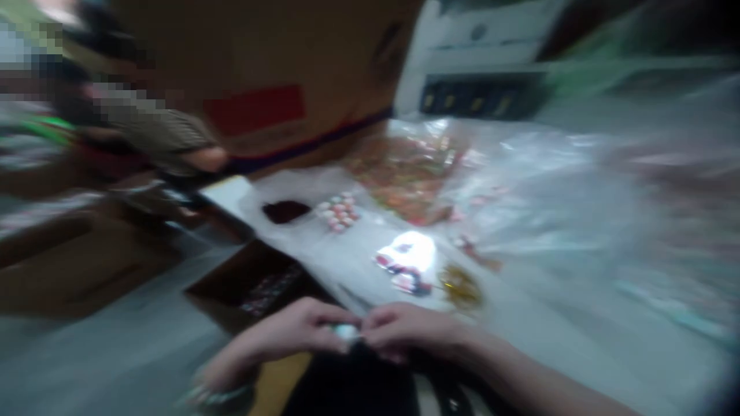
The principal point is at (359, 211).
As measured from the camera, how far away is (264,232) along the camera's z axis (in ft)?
1.537

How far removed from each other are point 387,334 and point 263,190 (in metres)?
0.523

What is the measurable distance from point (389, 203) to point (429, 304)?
12.58 inches

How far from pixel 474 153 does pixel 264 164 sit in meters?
0.633

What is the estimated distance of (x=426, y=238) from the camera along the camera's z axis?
1.461ft

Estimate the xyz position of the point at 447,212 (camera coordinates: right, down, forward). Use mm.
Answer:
(225, 5, 468)

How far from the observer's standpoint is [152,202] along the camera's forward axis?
126.4cm

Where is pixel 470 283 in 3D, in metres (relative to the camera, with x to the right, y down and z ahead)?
(0.218, 0.189, 0.359)

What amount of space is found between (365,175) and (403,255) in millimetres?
387

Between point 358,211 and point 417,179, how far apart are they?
28.0 cm

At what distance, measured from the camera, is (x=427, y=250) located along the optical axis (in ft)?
1.385

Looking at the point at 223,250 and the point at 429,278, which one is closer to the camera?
the point at 429,278

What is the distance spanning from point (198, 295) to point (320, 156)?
2.191ft

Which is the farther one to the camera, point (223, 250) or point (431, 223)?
point (223, 250)

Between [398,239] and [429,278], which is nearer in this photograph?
[429,278]

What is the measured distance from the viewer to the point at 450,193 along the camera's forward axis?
483 mm

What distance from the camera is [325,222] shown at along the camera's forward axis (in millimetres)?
486

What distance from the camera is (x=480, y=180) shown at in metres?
0.479

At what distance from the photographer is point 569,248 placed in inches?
8.98

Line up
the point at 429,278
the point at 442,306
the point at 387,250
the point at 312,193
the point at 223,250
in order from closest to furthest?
the point at 442,306, the point at 429,278, the point at 387,250, the point at 312,193, the point at 223,250

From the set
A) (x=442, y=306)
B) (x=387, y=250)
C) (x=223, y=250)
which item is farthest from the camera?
(x=223, y=250)

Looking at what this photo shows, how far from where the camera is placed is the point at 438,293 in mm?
347

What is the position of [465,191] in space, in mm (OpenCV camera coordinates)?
(272, -66, 474)
